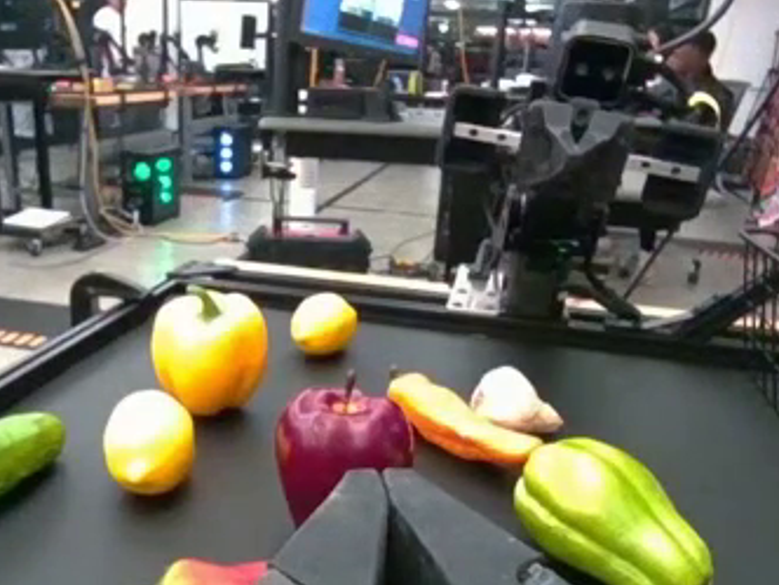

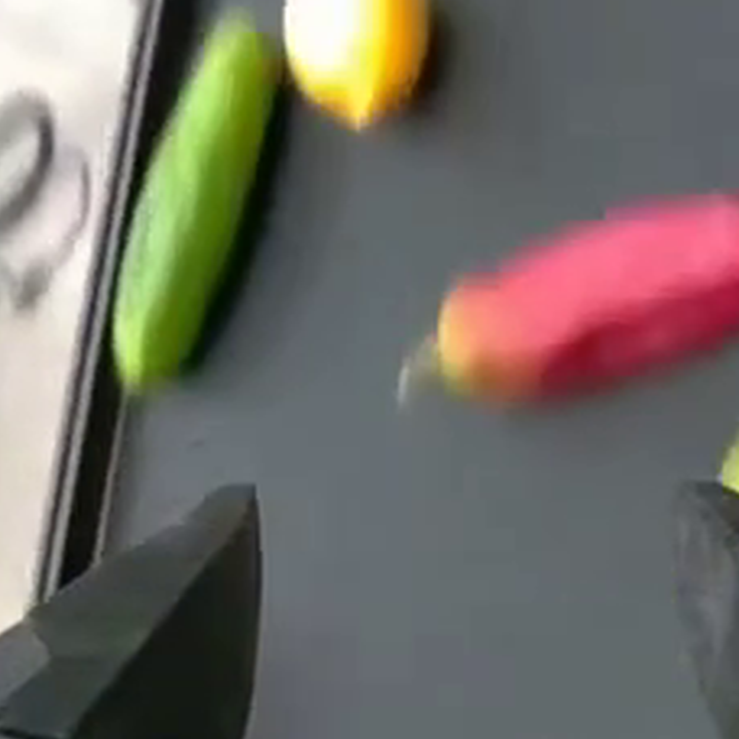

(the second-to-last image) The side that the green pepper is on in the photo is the right.
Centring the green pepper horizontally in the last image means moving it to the right.
